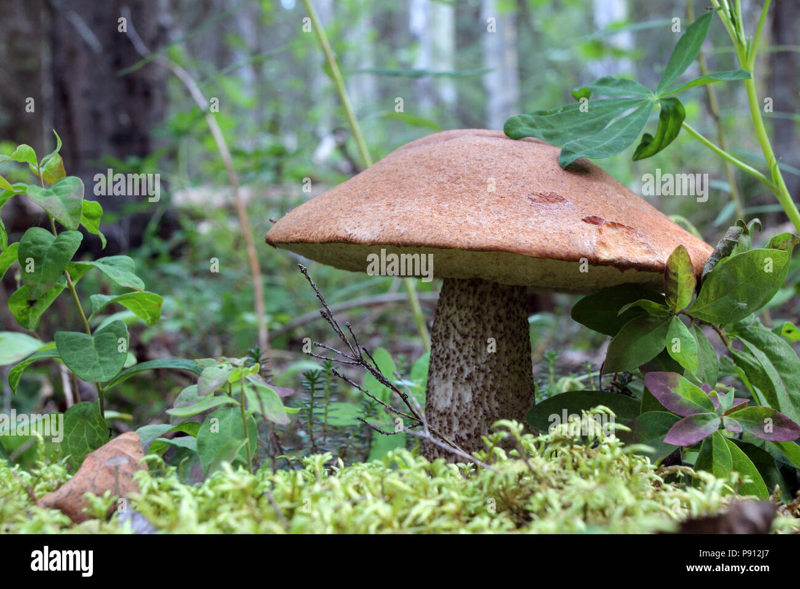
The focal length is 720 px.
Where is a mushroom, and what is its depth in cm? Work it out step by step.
Pixel: (487, 254)
Endpoints: (266, 241), (704, 260)
Size in the image = sqrt((704 - 266)**2 + (260 - 241)**2) = 438 px
Actual size ~ 14.2 cm
Distance = focal length * actual size / size in the image = 720 * 14.2 / 438 = 23.3 cm
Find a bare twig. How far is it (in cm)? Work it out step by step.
Pixel: (229, 170)
Endpoints: (125, 7), (267, 350)
Size in the image = sqrt((267 - 125)**2 + (350 - 7)**2) = 371 px
Actual size ~ 22.8 cm
Distance = focal length * actual size / size in the image = 720 * 22.8 / 371 = 44.2 cm
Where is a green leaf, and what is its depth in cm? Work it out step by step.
Pixel: (568, 119)
Endpoints: (504, 132), (642, 103)
Size in the image = sqrt((642 - 504)**2 + (132 - 103)**2) = 141 px
Actual size ~ 5.0 cm
Distance = focal length * actual size / size in the image = 720 * 5.0 / 141 = 25.5 cm
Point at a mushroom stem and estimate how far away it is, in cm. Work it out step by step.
Pixel: (477, 361)
Endpoints: (451, 459), (490, 283)
Size in the image = sqrt((490 - 451)**2 + (459 - 283)**2) = 180 px
Actual size ~ 6.7 cm
Distance = focal length * actual size / size in the image = 720 * 6.7 / 180 = 26.8 cm
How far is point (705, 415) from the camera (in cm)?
20.2
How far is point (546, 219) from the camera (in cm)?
21.0
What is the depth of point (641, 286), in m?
0.237
